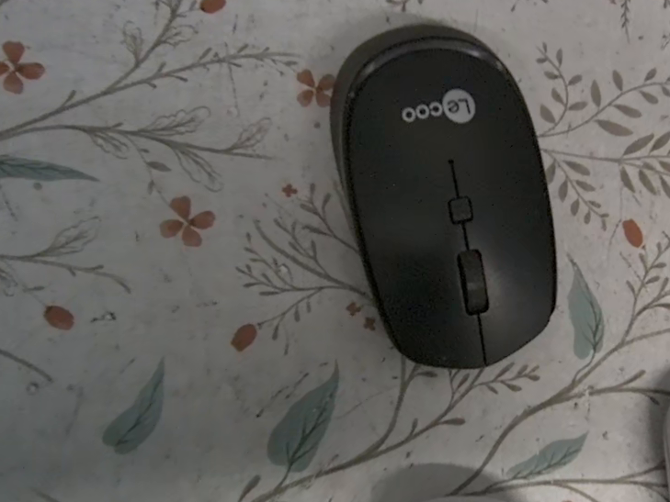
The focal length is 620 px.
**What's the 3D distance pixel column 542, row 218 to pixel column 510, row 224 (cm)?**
Around 1.0 centimeters, point to point.

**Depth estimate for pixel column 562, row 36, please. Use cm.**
About 20.7 centimeters from the camera.

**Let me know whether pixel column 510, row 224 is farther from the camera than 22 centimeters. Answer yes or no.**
no

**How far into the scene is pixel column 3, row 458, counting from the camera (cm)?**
19.3 centimeters.

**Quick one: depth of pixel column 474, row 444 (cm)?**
Estimated at 18.4 centimeters.

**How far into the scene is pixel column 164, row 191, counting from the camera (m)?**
Roughly 0.204 meters from the viewpoint.

